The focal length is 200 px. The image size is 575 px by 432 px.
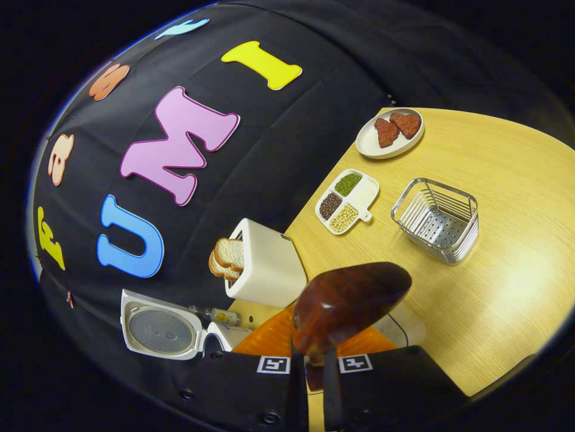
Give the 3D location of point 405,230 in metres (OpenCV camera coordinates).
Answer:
(0.156, 0.021, 0.222)

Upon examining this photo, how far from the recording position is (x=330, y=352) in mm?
69

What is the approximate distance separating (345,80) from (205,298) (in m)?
1.198

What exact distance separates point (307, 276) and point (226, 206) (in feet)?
1.228

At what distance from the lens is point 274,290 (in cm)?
38.2

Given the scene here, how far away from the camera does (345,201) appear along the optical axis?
0.439 metres

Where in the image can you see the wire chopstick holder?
(439, 219)

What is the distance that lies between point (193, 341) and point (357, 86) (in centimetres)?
119.2

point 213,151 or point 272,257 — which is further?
point 213,151

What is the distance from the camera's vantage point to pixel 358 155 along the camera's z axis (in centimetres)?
50.5

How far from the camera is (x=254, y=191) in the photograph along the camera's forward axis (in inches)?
25.36

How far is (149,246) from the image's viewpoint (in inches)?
22.35

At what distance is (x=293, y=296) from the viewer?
0.413 m

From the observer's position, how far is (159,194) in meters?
0.534

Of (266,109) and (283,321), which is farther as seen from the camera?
(266,109)

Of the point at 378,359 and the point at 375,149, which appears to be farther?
the point at 375,149

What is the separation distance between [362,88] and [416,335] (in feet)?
3.076

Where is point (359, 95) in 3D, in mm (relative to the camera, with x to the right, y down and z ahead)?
(282, -584, 618)
